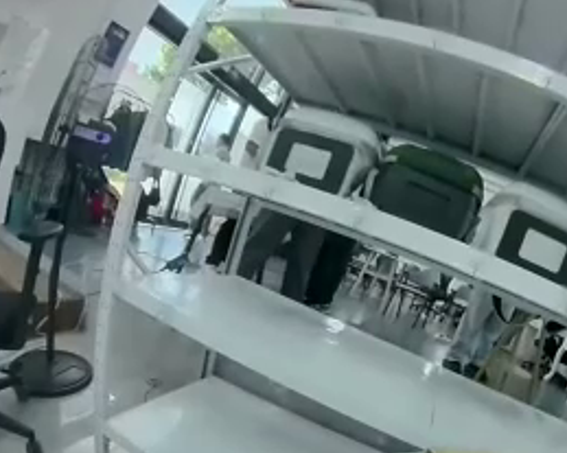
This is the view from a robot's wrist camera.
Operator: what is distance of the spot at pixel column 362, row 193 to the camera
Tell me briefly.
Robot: 91.1 centimeters or so.
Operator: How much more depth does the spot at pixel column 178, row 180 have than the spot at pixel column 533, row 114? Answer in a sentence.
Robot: The spot at pixel column 178, row 180 is 469.9 centimeters farther back.
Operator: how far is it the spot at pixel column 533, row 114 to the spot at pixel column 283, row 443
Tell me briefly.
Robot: Looks like 133.1 centimeters.
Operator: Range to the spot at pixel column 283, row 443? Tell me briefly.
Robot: Depth: 107.9 centimeters.
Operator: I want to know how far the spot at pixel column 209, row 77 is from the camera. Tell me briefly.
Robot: 534.2 centimeters, roughly.
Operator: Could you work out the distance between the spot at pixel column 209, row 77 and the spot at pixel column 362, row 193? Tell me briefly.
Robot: Straight line: 509.5 centimeters.
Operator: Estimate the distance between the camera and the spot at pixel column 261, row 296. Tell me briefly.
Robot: Looks like 129.7 centimeters.
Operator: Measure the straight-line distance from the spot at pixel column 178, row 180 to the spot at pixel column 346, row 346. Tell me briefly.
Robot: Around 488.2 centimeters.
